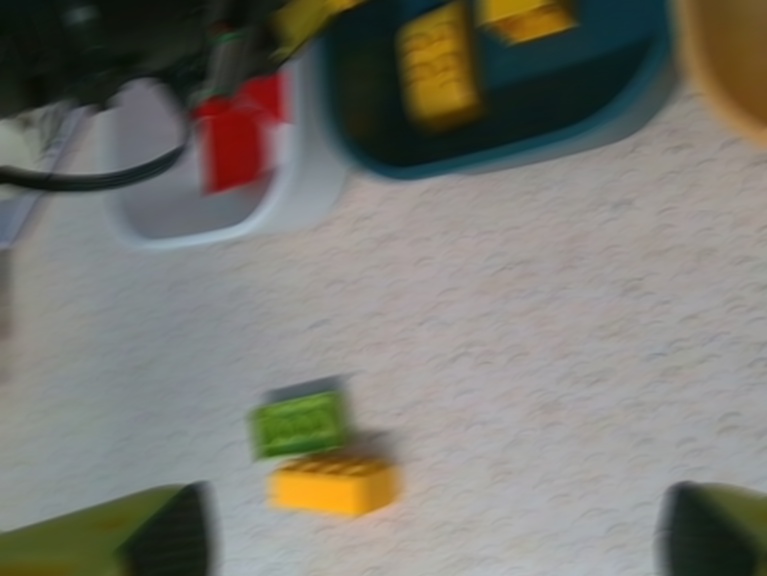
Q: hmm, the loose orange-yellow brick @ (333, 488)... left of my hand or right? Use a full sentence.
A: Measured against the claw, the loose orange-yellow brick @ (333, 488) lies left.
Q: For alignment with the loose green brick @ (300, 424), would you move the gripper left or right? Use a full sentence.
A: From the hand's current position, the loose green brick @ (300, 424) is to the left.
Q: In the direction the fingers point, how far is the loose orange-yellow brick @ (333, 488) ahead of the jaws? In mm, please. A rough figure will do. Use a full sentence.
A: For the fingertips to be even with the loose orange-yellow brick @ (333, 488), the arm must advance 193 mm.
